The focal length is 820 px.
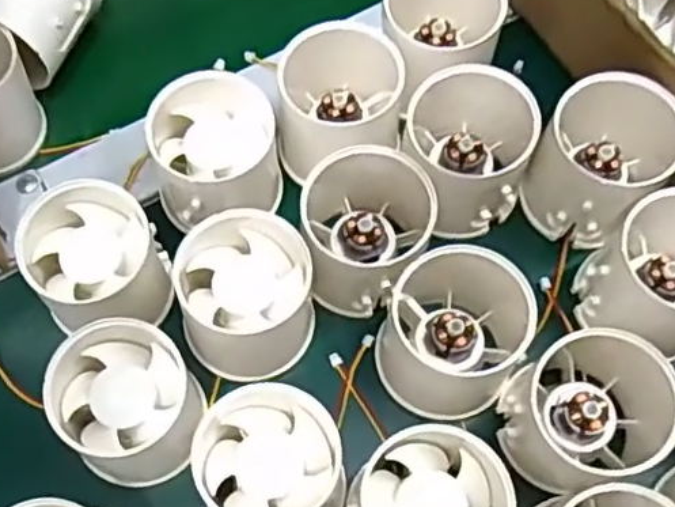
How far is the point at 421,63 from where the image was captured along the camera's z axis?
353 millimetres

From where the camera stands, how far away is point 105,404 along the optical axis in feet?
0.958

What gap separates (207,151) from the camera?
1.118 ft

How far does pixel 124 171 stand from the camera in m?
0.370

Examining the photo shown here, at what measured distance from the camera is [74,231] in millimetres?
322

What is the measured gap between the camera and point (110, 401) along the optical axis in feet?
0.960

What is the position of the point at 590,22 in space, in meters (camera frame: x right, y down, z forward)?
(0.103, -0.094, 0.364)

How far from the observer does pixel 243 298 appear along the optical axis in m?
0.314

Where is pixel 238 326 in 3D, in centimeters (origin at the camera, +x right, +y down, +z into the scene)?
(-3.9, 2.9, 30.9)

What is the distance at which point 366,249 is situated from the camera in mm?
335

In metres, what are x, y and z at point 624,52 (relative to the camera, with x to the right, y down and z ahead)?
(0.114, -0.079, 0.351)

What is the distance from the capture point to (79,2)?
388 millimetres

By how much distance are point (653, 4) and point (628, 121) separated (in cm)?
5.6

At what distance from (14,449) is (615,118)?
296mm
